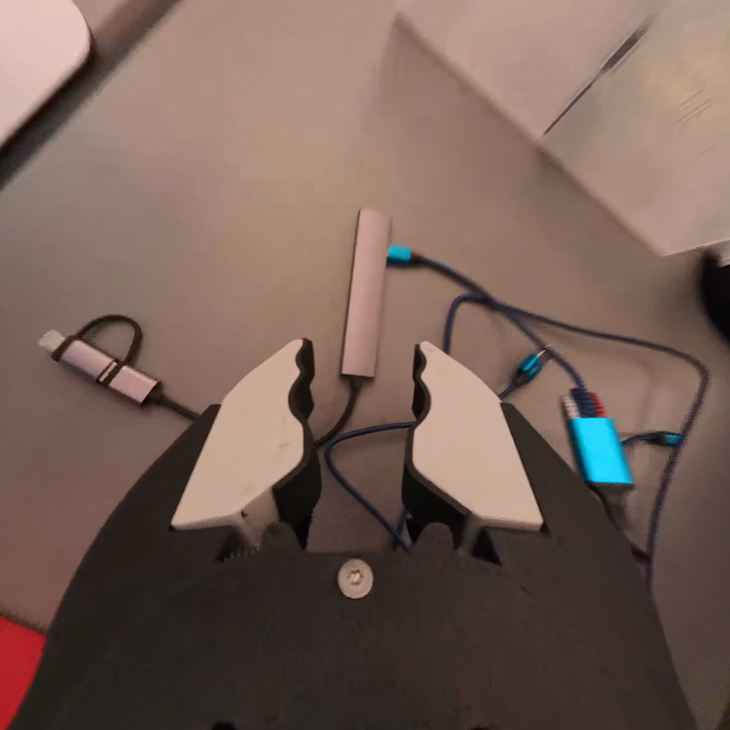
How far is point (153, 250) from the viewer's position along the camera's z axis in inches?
6.96

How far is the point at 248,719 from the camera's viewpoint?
0.04 metres

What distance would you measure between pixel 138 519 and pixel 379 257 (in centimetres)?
17.5

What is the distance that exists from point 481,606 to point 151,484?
0.230ft

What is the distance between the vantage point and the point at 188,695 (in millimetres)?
39

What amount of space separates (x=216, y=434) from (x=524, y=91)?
0.892 feet

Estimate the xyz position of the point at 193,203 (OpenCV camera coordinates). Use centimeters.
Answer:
(-10.2, -9.6, 18.2)

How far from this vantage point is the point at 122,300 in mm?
173

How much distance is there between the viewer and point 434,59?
0.21 metres

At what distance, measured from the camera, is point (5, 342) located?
0.531 ft

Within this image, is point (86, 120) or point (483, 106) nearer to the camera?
point (86, 120)

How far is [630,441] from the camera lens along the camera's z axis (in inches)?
8.57

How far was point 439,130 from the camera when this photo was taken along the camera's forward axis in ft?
0.69

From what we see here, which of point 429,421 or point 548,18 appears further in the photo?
point 548,18

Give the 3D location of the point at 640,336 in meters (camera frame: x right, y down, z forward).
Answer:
(0.205, -0.021, 0.228)

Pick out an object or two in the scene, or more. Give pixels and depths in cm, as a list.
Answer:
- grey hub (364, 292): 19.2 cm

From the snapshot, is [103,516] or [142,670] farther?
[103,516]
